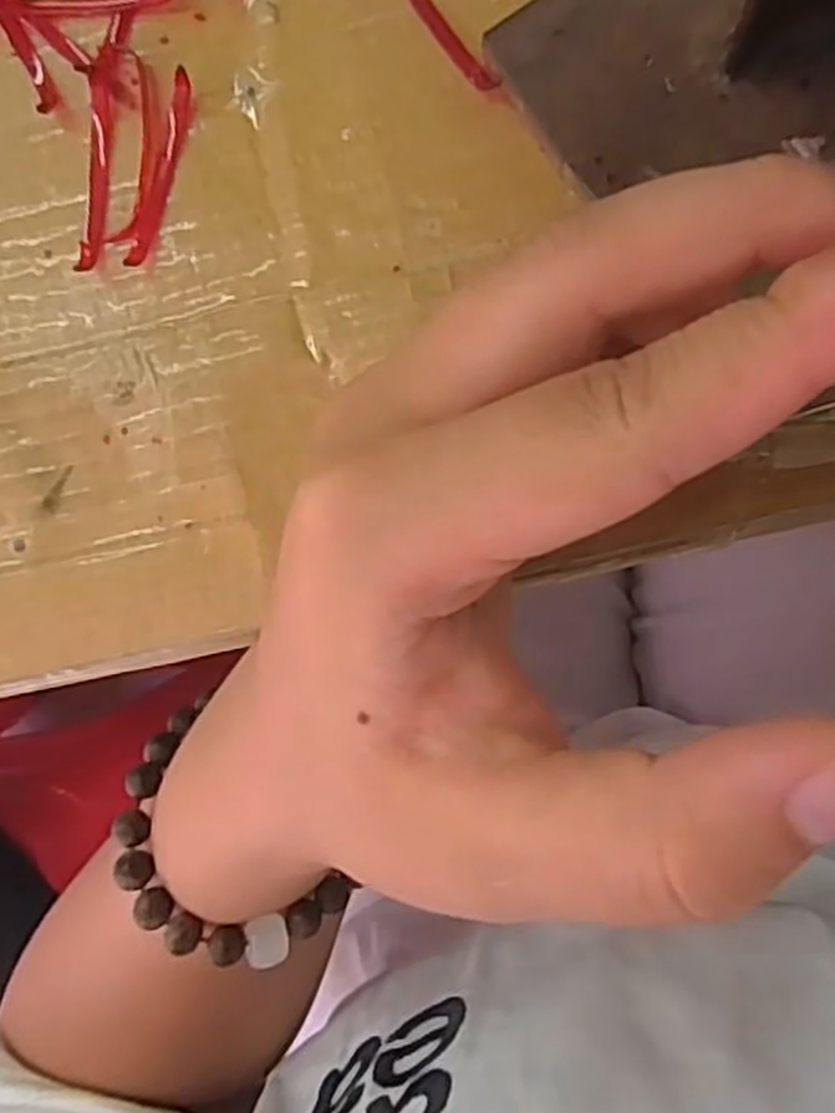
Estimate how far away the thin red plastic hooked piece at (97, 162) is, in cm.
19.5
